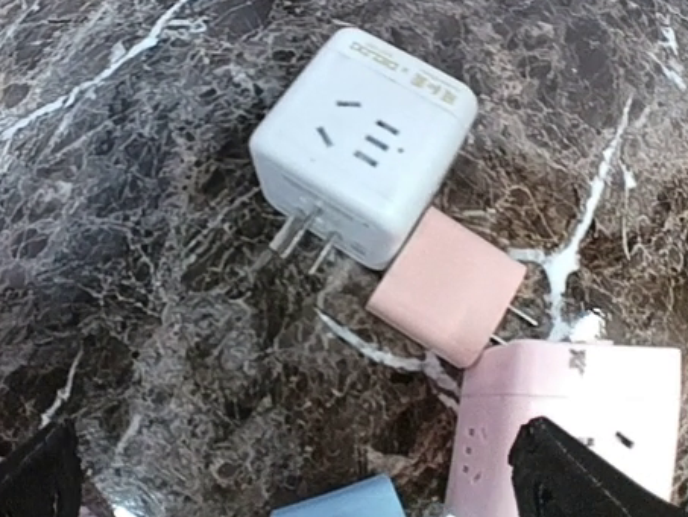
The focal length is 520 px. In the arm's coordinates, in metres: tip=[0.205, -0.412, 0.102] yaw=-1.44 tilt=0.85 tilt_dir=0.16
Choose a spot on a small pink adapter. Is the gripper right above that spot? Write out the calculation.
Small pink adapter: at (447, 291)
Spot straight below the gripper: (311, 435)
Gap right in the picture ≈ 0.046 m
Gap up in the picture ≈ 0.046 m
Picture right, in the arm's axes = (cos(yaw), sin(yaw)) = (cos(-1.44), sin(-1.44)) = (0.130, -0.991)
Picture up, in the arm's axes = (-sin(yaw), cos(yaw)) = (0.991, 0.130)
Move = gap right · picture right + gap up · picture up = 0.046 · (0.130, -0.991) + 0.046 · (0.991, 0.130) = (0.052, -0.040) m
Target = tip + move = (0.205, -0.412) + (0.052, -0.040) = (0.257, -0.452) m
Distance to move = √(0.052² + (-0.040)²) = 0.066 m
Lined up (within 0.02 m)? 0.066 ≥ 0.02, so no
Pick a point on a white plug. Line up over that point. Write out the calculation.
White plug: at (356, 149)
Spot straight below the gripper: (311, 435)
Gap right in the picture ≈ 0.016 m
Gap up in the picture ≈ 0.084 m
Picture right, in the arm's axes = (cos(yaw), sin(yaw)) = (cos(-1.44), sin(-1.44)) = (0.130, -0.991)
Picture up, in the arm's axes = (-sin(yaw), cos(yaw)) = (0.991, 0.130)
Move = gap right · picture right + gap up · picture up = 0.016 · (0.130, -0.991) + 0.084 · (0.991, 0.130) = (0.085, -0.005) m
Target = tip + move = (0.205, -0.412) + (0.085, -0.005) = (0.290, -0.417) m
Distance to move = √(0.085² + (-0.005)²) = 0.085 m
Lined up before moving (within 0.02 m)? 0.085 ≥ 0.02, so no
